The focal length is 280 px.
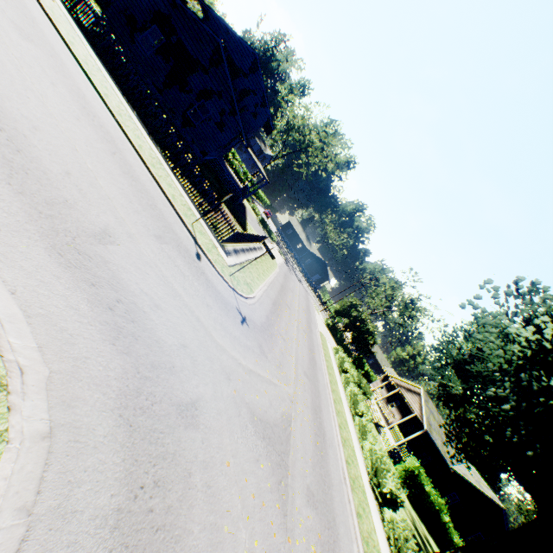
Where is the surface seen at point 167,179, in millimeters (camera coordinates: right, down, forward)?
(-5315, -4727, 13445)

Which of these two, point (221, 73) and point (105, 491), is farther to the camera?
point (221, 73)

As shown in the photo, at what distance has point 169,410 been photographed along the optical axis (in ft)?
17.8

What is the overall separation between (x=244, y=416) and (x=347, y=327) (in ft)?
138

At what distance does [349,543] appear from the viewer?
9164mm

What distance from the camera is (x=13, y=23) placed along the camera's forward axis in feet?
28.5

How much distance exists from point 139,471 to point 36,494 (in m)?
1.41

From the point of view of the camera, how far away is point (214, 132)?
69.7 feet

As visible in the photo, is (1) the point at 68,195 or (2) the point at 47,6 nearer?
(1) the point at 68,195

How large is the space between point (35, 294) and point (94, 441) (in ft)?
7.98

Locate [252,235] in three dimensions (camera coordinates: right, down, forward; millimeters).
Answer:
(-1782, -3078, 20734)

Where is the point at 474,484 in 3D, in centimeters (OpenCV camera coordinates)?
(1903, 1994, 2653)

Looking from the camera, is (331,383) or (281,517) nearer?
(281,517)

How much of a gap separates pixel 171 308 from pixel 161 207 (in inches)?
208

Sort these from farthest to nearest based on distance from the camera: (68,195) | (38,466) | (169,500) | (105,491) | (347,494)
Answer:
1. (347,494)
2. (68,195)
3. (169,500)
4. (105,491)
5. (38,466)

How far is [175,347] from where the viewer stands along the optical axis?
673cm

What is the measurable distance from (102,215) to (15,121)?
8.28ft

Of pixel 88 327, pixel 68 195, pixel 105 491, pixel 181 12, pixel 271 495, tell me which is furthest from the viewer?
pixel 181 12

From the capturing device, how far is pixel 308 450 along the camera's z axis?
34.3ft

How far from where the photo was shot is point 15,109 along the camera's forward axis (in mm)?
6426

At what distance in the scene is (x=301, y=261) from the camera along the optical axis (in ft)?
259

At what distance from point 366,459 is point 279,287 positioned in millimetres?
14627

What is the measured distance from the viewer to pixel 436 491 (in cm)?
2481
